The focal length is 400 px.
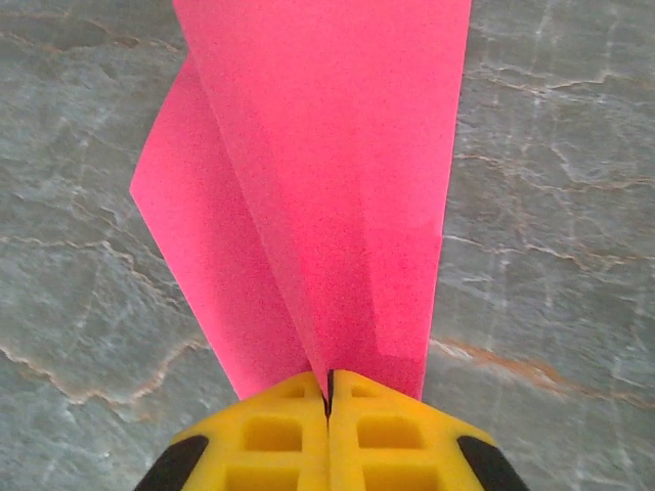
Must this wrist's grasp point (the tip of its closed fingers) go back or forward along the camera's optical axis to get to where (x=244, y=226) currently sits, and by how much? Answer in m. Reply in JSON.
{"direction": "forward", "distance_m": 0.020}

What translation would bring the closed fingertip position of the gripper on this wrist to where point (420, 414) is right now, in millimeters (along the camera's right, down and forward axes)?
(15, -5, -23)

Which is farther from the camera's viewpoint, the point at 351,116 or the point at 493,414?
the point at 351,116

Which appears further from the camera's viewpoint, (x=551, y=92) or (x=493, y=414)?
(x=551, y=92)

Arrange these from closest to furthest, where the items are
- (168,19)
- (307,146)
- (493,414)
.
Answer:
(493,414) → (307,146) → (168,19)

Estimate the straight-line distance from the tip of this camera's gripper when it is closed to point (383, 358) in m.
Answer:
0.014

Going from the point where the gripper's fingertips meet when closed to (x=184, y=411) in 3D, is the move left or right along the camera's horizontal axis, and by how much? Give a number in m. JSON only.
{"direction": "left", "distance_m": 0.037}

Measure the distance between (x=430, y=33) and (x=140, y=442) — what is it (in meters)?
0.146

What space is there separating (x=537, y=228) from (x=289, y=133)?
0.247 ft

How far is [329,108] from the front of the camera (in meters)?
0.120

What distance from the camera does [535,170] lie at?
4.50 inches

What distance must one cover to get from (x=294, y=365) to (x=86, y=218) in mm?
79

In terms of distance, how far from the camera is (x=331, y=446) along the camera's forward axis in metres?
0.062

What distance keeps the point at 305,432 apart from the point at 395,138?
8.2 centimetres

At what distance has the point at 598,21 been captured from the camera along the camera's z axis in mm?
132

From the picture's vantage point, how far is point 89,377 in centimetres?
10.4

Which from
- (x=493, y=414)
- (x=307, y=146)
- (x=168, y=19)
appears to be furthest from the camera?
(x=168, y=19)

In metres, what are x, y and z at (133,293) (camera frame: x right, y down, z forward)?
(-0.055, 0.014, 0.111)

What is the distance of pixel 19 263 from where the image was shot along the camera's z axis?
11.8cm

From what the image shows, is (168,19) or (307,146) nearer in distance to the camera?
(307,146)

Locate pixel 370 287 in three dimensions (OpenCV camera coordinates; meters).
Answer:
(0.010, 0.012, 0.102)

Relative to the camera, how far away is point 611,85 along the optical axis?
0.122m

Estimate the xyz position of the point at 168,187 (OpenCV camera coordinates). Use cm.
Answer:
(-5.0, -1.7, 12.1)

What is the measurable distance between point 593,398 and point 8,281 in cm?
15.9

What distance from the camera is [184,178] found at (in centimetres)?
12.2

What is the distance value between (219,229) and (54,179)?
0.061m

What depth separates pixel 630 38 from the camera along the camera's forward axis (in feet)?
0.421
